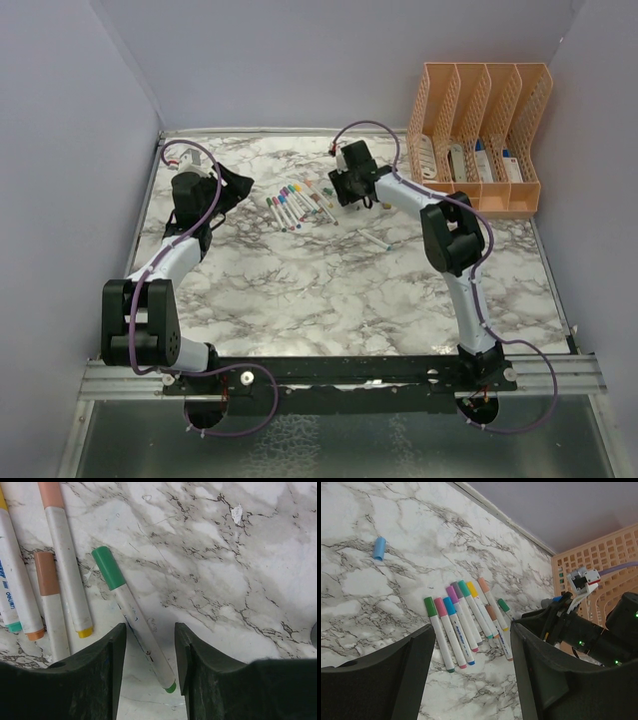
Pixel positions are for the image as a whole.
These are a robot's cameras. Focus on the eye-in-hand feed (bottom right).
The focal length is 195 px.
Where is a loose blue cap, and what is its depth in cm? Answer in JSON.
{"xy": [379, 548], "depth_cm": 26.1}
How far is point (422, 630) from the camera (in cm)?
12.3
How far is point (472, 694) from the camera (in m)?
0.327
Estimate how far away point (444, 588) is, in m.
0.332
